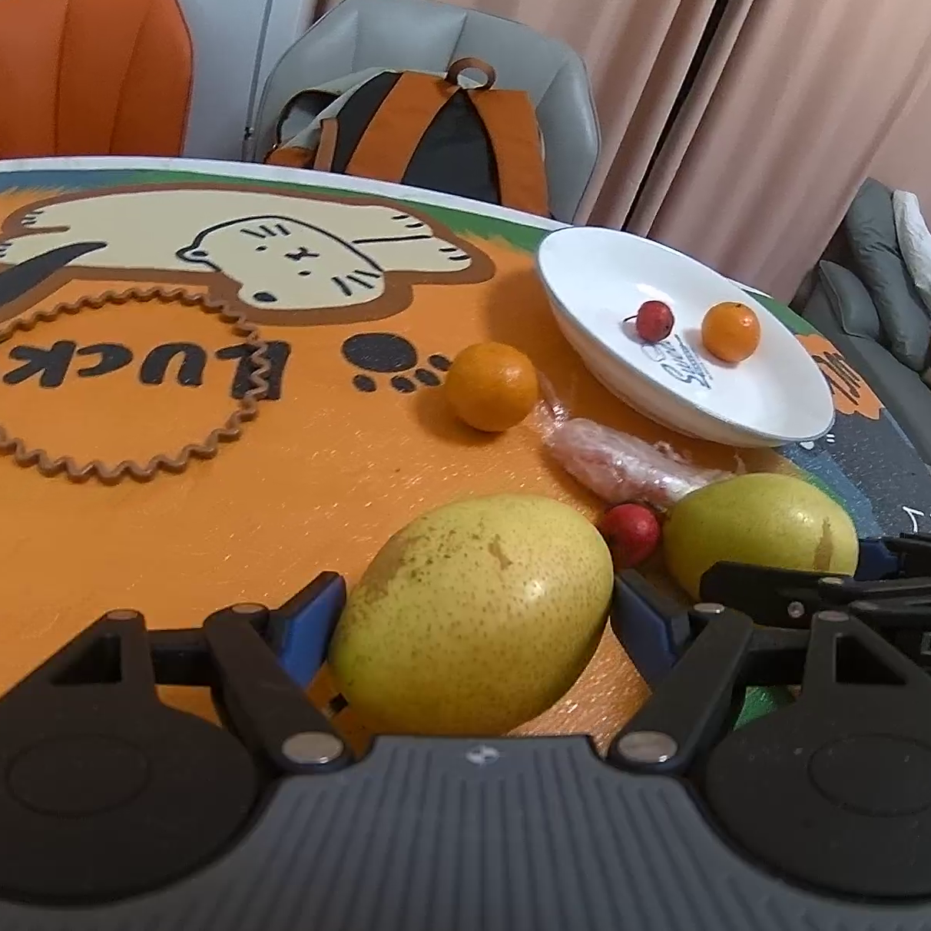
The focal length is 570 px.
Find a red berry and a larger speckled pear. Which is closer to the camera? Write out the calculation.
Red berry: at (631, 533), depth ≈ 20.9 cm
Larger speckled pear: at (478, 616), depth ≈ 12.2 cm
Depths: 12.2 < 20.9
Answer: larger speckled pear
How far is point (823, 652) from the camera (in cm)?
7.4
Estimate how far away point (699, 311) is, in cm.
39.1
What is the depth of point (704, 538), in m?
0.198
